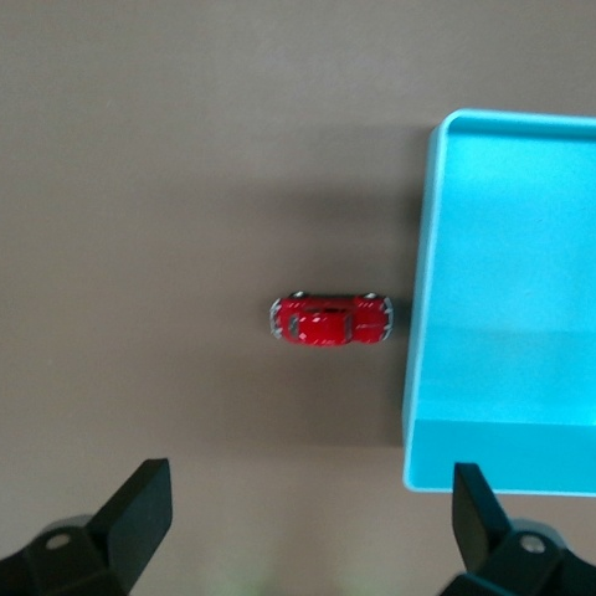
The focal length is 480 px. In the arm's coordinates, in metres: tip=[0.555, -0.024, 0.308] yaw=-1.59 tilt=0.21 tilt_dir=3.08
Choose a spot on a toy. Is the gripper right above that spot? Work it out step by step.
Toy: at (308, 319)
Going straight down, the gripper lands at: (335, 258)
Gap right in the picture ~ -0.025 m
Gap up in the picture ~ -0.048 m
Picture right, in the arm's axes = (cos(yaw), sin(yaw)) = (cos(-1.59), sin(-1.59)) = (-0.019, -1.000)
Picture up, in the arm's axes = (-sin(yaw), cos(yaw)) = (1.000, -0.019)
Move = gap right * picture right + gap up * picture up = -0.025 * (-0.019, -1.000) + (-0.048) * (1.000, -0.019) = (-0.048, 0.026) m
Target = tip + move = (0.555, -0.024) + (-0.048, 0.026) = (0.507, 0.002) m
Distance to move = sqrt((-0.048)**2 + 0.026**2) = 0.055 m
Lined up (within 0.02 m)? 0.055 >= 0.02, so no
